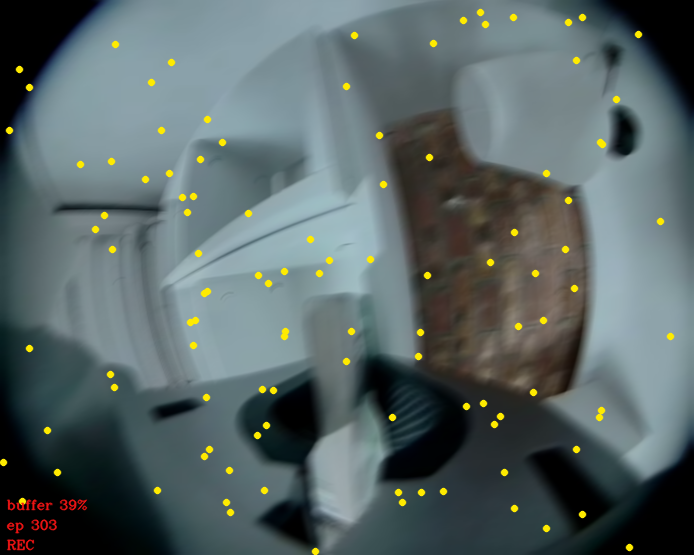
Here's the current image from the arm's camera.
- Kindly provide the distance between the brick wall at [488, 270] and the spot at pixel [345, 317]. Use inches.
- 15.6 in.
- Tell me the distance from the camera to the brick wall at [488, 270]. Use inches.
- 12.3 in.
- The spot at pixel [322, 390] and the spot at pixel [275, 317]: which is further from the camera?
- The spot at pixel [275, 317].
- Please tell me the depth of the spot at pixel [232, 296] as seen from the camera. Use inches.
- 11.5 in.
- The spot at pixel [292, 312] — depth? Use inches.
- 17.4 in.
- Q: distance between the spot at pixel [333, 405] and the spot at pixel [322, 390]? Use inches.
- 0.4 in.
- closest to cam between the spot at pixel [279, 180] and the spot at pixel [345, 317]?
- The spot at pixel [345, 317].
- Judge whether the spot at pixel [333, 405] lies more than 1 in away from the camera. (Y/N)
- Y.
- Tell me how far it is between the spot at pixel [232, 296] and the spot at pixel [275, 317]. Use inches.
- 4.9 in.
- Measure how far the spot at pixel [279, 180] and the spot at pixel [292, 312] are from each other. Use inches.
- 15.5 in.
